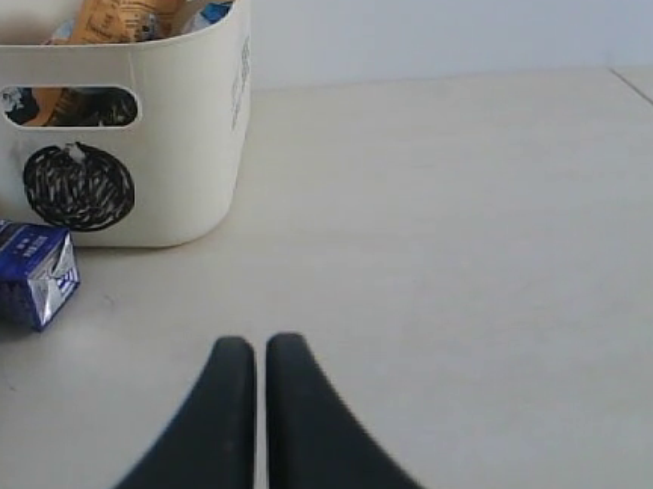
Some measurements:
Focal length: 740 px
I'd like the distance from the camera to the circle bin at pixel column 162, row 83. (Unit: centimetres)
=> About 39.8 cm from the camera.
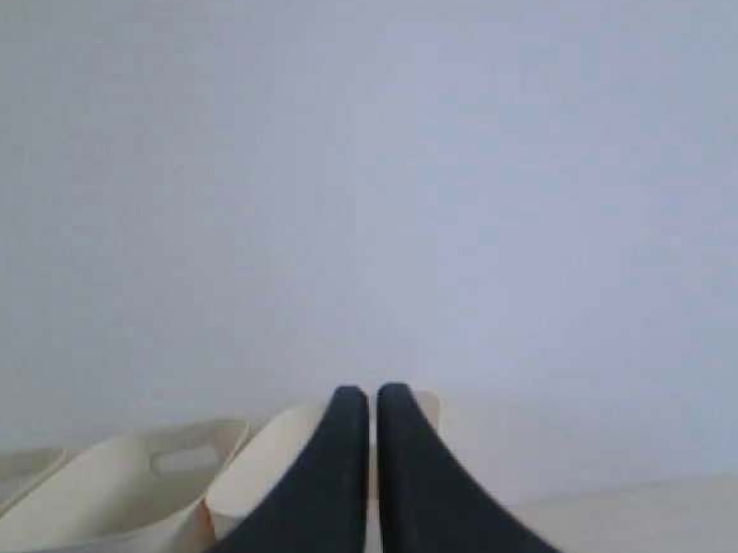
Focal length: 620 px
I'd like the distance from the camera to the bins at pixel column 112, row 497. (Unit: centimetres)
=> About 68.6 cm from the camera.
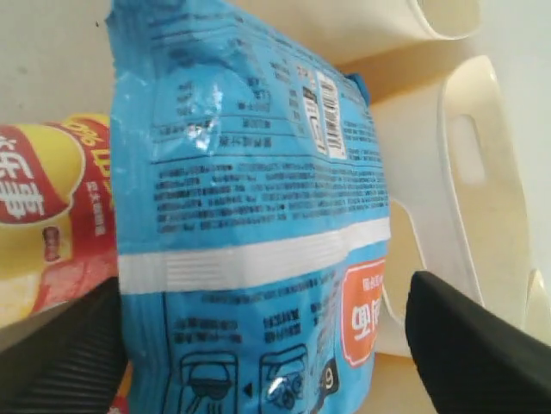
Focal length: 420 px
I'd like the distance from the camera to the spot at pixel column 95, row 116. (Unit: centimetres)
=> About 16.6 cm from the camera.
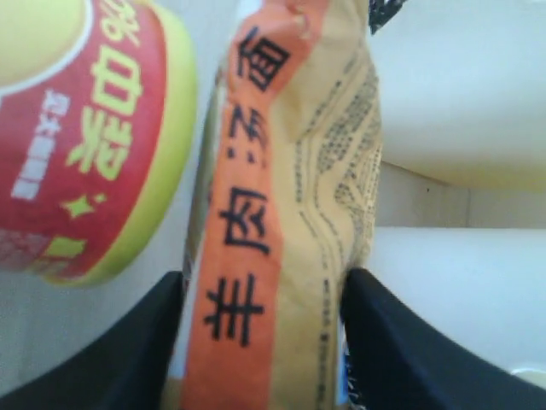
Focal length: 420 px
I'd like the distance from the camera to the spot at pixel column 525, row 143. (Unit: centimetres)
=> About 19.0 cm from the camera.
